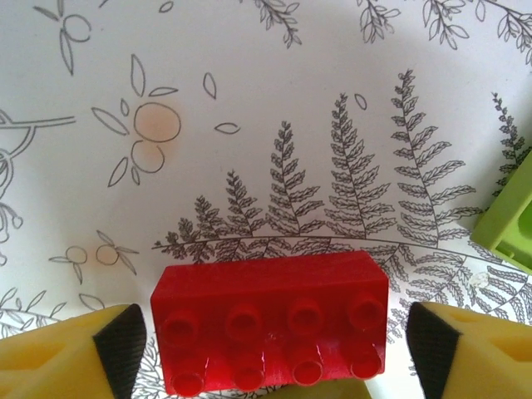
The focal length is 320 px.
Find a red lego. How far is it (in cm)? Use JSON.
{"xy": [244, 324], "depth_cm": 8.3}
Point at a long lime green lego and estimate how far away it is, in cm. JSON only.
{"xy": [503, 230], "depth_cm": 9.3}
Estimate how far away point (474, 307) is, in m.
0.113
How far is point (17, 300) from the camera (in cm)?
10.0
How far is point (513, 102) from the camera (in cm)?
9.6
